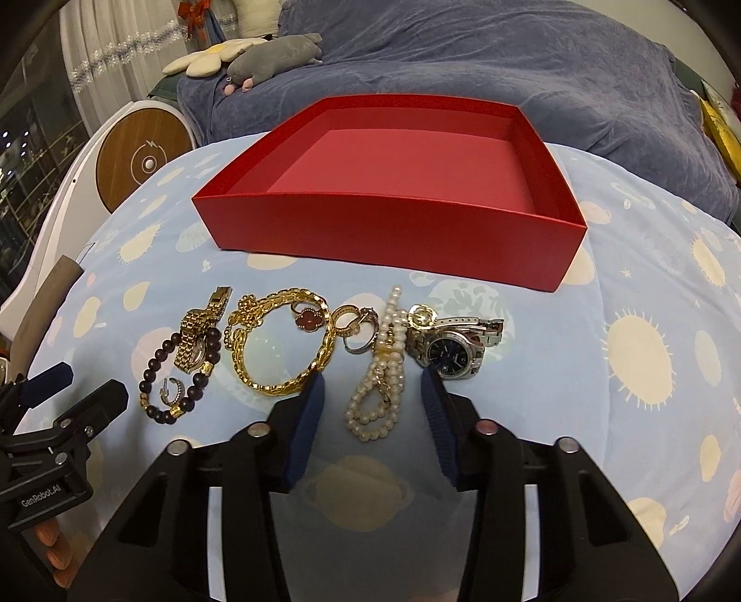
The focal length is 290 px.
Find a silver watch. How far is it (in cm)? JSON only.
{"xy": [452, 345], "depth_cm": 11.7}
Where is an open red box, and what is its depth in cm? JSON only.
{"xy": [394, 232], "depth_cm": 14.3}
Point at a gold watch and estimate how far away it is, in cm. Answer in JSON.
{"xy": [197, 341], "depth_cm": 14.3}
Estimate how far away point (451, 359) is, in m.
0.117
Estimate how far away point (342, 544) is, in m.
0.082
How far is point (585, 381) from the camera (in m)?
0.109
